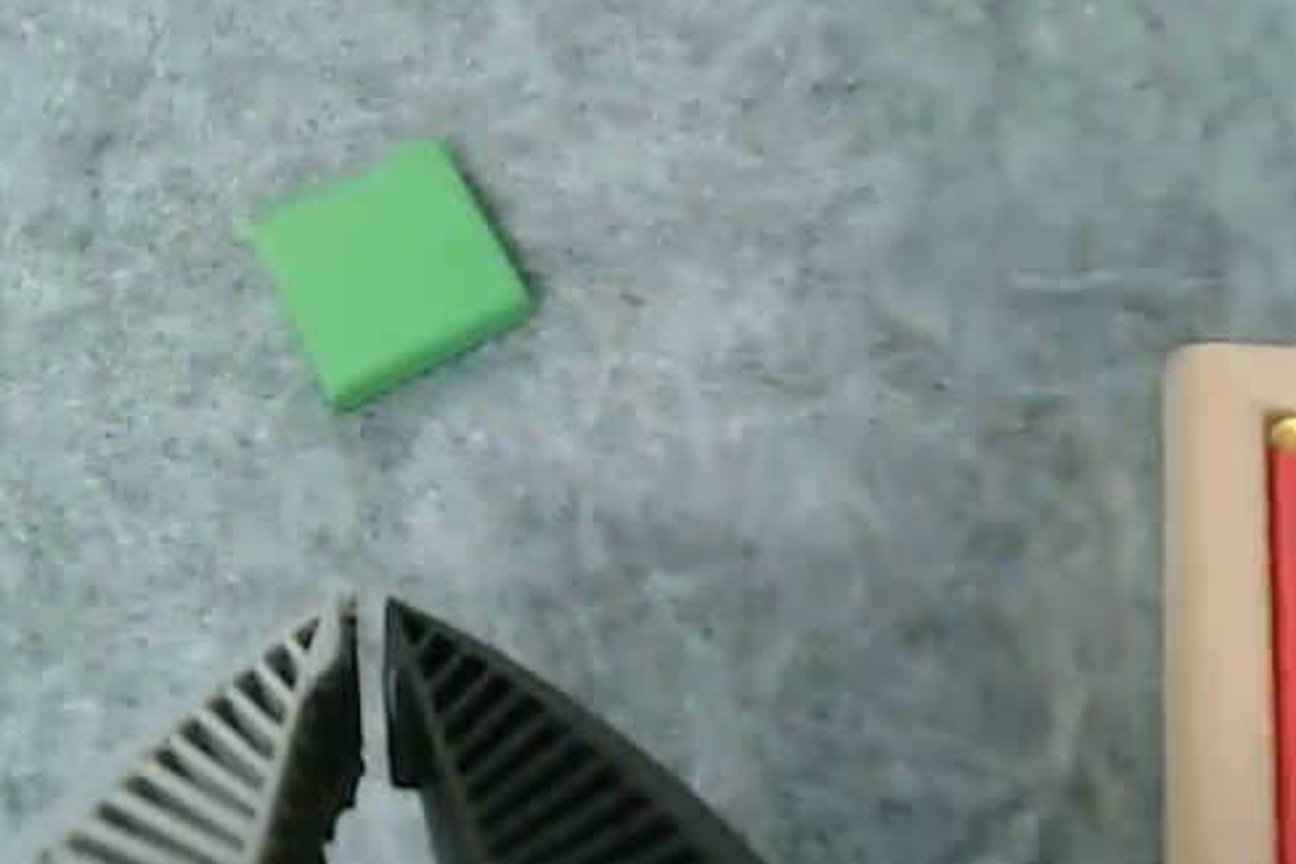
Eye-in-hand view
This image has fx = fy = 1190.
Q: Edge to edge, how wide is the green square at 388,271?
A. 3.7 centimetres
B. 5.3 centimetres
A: A
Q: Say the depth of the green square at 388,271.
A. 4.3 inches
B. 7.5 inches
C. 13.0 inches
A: B
